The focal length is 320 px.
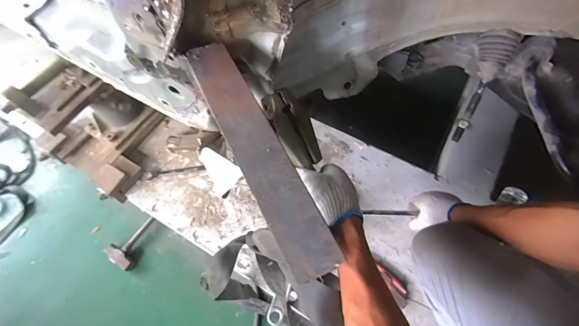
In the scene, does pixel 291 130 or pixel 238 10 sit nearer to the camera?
pixel 238 10

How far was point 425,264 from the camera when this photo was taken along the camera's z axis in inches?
21.68

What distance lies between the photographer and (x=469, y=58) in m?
0.700

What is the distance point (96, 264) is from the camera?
1.338m

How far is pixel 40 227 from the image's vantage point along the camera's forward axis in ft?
4.868

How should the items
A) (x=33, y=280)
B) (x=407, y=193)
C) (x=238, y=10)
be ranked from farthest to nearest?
1. (x=33, y=280)
2. (x=407, y=193)
3. (x=238, y=10)

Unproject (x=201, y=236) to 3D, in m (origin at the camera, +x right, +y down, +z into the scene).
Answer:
(-0.235, 0.195, 0.848)

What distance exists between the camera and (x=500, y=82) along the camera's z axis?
0.638 metres

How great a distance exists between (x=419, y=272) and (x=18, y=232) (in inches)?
69.25

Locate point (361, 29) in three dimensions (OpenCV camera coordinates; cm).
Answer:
(12.1, -22.3, 52.9)

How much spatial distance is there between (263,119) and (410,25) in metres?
0.352

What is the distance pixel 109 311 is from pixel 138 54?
1178 millimetres

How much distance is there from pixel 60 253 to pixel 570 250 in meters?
1.707

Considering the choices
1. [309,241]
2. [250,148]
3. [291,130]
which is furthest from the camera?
[291,130]

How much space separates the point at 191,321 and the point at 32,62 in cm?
115.5

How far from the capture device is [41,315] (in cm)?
125.4

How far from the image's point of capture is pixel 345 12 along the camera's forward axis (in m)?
0.503

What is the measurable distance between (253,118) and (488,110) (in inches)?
37.97

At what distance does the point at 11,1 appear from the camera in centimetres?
63.5

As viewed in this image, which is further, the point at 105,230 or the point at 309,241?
the point at 105,230

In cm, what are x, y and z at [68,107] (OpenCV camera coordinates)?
(-53.6, -13.6, 77.0)

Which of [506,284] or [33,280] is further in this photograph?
[33,280]

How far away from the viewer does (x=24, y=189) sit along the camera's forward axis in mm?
1579
